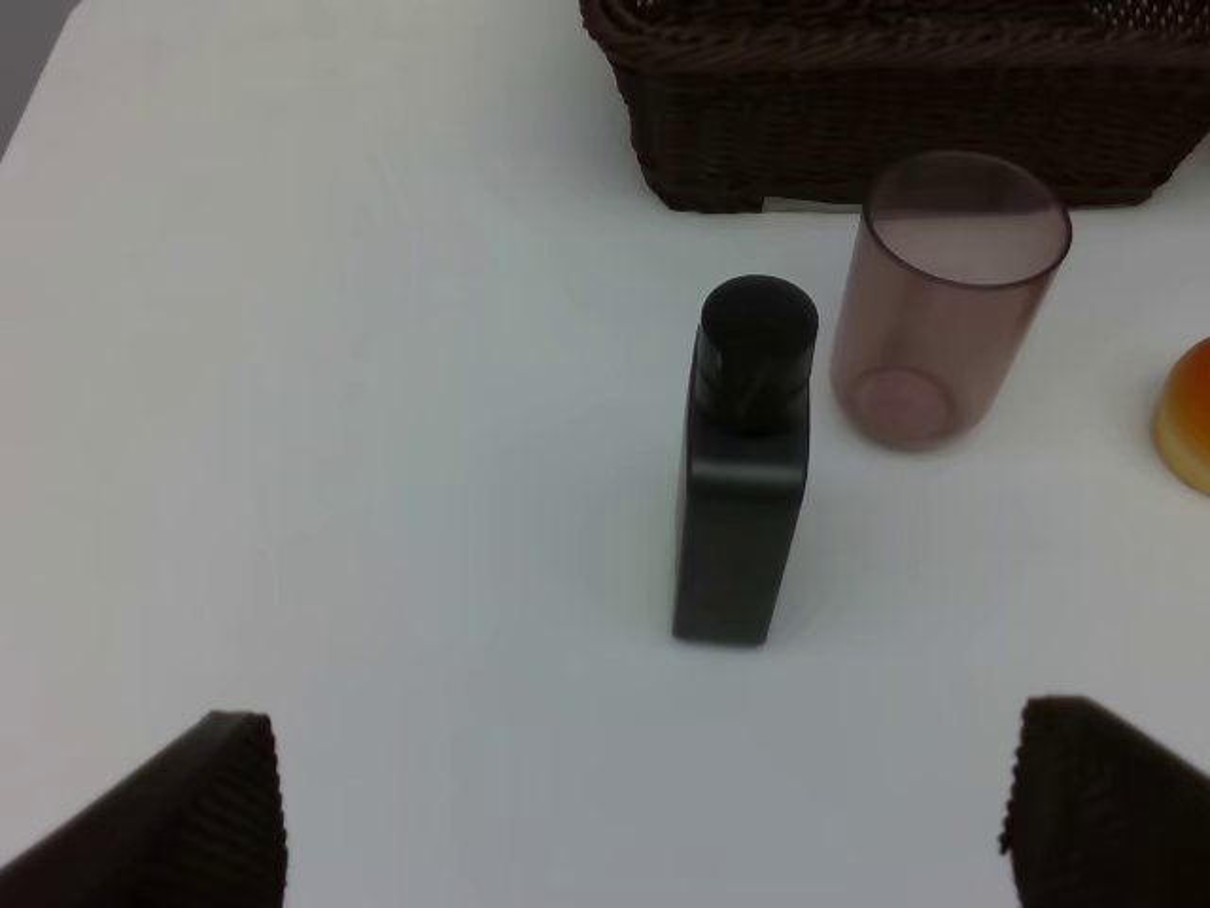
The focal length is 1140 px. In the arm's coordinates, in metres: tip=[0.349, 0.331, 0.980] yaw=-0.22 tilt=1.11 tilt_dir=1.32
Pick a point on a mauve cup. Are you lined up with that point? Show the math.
Mauve cup: pixel (946, 292)
Where the gripper would land if lowered straight down: below the image
Error right in the image ≈ 0.109 m
Error up in the image ≈ 0.217 m
Image right, in the arm's axes = (cos(yaw), sin(yaw)) = (cos(-0.22), sin(-0.22)) = (0.976, -0.218)
Image up, in the arm's axes = (-sin(yaw), cos(yaw)) = (0.218, 0.976)
Move = error right · image right + error up · image up = 0.109 · (0.976, -0.218) + 0.217 · (0.218, 0.976) = (0.154, 0.188) m
Goal = tip + move = (0.349, 0.331) + (0.154, 0.188) = (0.503, 0.519) m
Length of the move = √(0.154² + 0.188²) = 0.243 m
Lined up (within 0.02 m)? 0.243 ≥ 0.02, so no
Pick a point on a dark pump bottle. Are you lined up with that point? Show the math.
Dark pump bottle: pixel (747, 464)
Where the gripper would land if lowered straight down: below the image
Error right in the image ≈ 0.041 m
Error up in the image ≈ 0.145 m
Image right, in the arm's axes = (cos(yaw), sin(yaw)) = (cos(-0.22), sin(-0.22)) = (0.976, -0.218)
Image up, in the arm's axes = (-sin(yaw), cos(yaw)) = (0.218, 0.976)
Move = error right · image right + error up · image up = 0.041 · (0.976, -0.218) + 0.145 · (0.218, 0.976) = (0.072, 0.133) m
Goal = tip + move = (0.349, 0.331) + (0.072, 0.133) = (0.421, 0.464) m
Length of the move = √(0.072² + 0.133²) = 0.151 m
Lined up (within 0.02 m)? 0.151 ≥ 0.02, so no
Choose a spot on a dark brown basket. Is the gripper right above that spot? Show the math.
Dark brown basket: pixel (889, 97)
Where the gripper would land if lowered straight down: below the image
Error right in the image ≈ 0.112 m
Error up in the image ≈ 0.337 m
Image right, in the arm's axes = (cos(yaw), sin(yaw)) = (cos(-0.22), sin(-0.22)) = (0.976, -0.218)
Image up, in the arm's axes = (-sin(yaw), cos(yaw)) = (0.218, 0.976)
Move = error right · image right + error up · image up = 0.112 · (0.976, -0.218) + 0.337 · (0.218, 0.976) = (0.183, 0.304) m
Goal = tip + move = (0.349, 0.331) + (0.183, 0.304) = (0.532, 0.635) m
Length of the move = √(0.183² + 0.304²) = 0.355 m
Lined up (within 0.02 m)? 0.355 ≥ 0.02, so no
